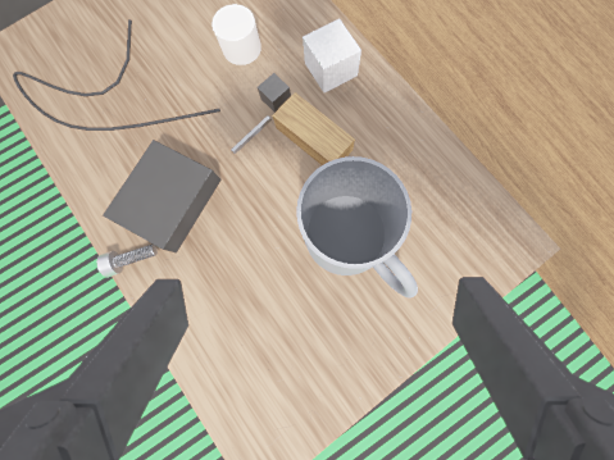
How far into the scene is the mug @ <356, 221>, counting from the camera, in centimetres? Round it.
34 centimeters, roughly.

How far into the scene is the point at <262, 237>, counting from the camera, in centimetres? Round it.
35 centimeters, roughly.

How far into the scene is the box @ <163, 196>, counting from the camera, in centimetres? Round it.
33 centimeters, roughly.

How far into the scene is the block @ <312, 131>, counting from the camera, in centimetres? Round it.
34 centimeters, roughly.

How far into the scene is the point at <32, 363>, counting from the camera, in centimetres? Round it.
34 centimeters, roughly.

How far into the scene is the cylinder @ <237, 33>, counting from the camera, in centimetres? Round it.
35 centimeters, roughly.

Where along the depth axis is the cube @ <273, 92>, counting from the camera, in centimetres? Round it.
About 35 centimeters from the camera.

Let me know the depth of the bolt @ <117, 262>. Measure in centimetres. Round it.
Looks like 34 centimeters.

